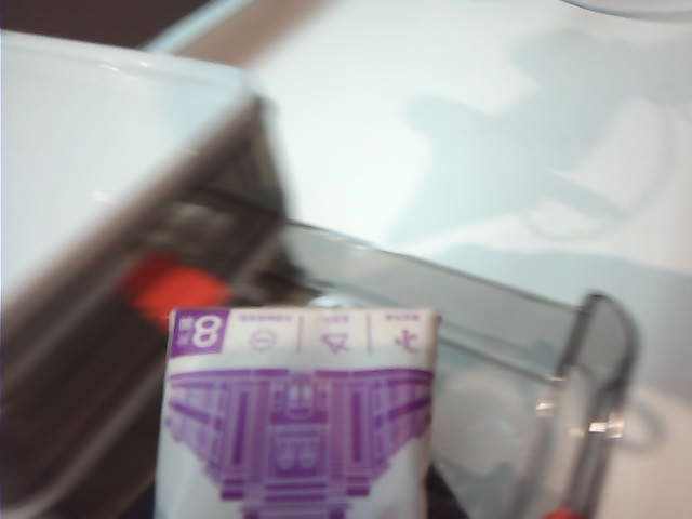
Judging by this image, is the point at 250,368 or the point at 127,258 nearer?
the point at 250,368

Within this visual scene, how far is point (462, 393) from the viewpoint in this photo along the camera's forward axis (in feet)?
0.775

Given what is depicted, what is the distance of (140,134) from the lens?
14.0 cm

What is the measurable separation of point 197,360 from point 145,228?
5.3 cm

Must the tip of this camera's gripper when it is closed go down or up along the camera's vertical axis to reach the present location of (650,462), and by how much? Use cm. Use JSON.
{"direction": "down", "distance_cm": 4.6}

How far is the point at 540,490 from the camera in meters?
0.204

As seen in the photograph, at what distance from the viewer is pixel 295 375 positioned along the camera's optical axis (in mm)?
89

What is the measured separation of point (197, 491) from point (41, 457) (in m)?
0.071

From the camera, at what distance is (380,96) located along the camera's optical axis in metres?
0.419

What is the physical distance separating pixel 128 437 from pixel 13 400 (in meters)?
0.039

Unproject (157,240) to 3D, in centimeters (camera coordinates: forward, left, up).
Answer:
(13.2, 5.3, 0.5)

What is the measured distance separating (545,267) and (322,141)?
7.88 inches

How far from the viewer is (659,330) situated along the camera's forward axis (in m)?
0.244

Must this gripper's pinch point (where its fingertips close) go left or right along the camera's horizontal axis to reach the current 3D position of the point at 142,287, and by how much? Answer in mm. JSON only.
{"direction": "left", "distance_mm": 48}

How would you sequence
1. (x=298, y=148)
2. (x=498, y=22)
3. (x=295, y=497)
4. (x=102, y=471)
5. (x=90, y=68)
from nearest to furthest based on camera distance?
(x=295, y=497) → (x=102, y=471) → (x=90, y=68) → (x=298, y=148) → (x=498, y=22)

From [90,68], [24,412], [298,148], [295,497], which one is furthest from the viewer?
[298,148]

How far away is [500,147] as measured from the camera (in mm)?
352

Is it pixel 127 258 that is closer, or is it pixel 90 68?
pixel 127 258

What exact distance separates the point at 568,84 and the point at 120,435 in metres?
0.390

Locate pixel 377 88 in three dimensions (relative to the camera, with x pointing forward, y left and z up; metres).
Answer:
(0.429, -0.020, 0.151)

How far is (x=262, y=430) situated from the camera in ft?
0.277

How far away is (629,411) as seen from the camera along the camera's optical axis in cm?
22.0

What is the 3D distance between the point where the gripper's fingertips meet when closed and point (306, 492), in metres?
0.015

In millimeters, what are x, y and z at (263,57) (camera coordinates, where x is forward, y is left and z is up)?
(499, 93, 206)

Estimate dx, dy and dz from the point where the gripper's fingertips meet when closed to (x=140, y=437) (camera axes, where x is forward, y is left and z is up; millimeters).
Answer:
(53, 55, -15)

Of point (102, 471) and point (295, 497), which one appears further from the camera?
point (102, 471)

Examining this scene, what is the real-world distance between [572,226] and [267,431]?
0.261m
